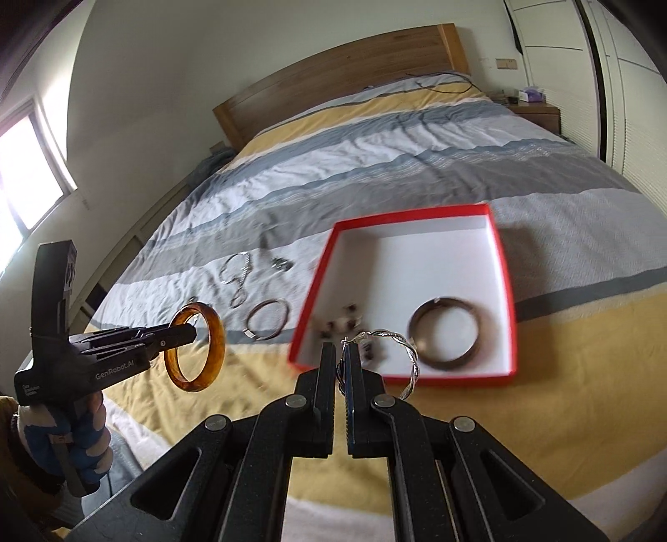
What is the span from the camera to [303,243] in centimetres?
42.3

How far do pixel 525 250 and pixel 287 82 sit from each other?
183.4cm

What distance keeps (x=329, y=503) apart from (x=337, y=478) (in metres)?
0.03

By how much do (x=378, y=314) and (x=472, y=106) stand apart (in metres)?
1.05

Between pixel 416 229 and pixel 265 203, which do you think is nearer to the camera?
pixel 416 229

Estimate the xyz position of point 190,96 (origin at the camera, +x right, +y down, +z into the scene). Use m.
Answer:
(-1.227, -1.547, 1.415)

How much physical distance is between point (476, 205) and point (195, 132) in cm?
232.0

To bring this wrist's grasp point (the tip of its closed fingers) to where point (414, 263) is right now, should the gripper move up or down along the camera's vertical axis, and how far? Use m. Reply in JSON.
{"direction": "up", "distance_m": 0.062}

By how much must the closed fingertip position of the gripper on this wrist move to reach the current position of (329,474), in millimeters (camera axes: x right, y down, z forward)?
(-9, 122, 43)

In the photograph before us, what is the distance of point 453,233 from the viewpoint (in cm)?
30.0

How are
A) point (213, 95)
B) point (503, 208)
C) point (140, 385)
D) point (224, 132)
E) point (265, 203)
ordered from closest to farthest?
point (503, 208)
point (140, 385)
point (265, 203)
point (213, 95)
point (224, 132)

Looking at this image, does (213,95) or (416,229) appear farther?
(213,95)

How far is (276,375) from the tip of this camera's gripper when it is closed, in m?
0.17

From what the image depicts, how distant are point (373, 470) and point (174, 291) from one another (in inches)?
21.54

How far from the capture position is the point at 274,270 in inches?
15.91

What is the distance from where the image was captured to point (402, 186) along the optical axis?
43.2 centimetres

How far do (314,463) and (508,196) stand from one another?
41.4 centimetres

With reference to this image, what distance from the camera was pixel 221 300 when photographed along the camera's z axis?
400 millimetres

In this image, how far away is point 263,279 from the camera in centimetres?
39.9

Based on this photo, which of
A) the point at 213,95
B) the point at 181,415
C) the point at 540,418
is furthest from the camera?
the point at 213,95

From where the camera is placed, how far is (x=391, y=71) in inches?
46.97

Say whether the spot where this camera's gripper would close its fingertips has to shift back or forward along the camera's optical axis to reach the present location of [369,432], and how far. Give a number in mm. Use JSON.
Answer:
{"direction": "back", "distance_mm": 62}

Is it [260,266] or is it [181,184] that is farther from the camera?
[181,184]

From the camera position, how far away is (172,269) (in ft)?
2.02

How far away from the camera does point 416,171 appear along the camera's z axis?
457 millimetres

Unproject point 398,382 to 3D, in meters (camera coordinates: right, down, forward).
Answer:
(0.048, 0.080, 0.196)

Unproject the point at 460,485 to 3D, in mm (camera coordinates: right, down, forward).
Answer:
(30, 50, 44)
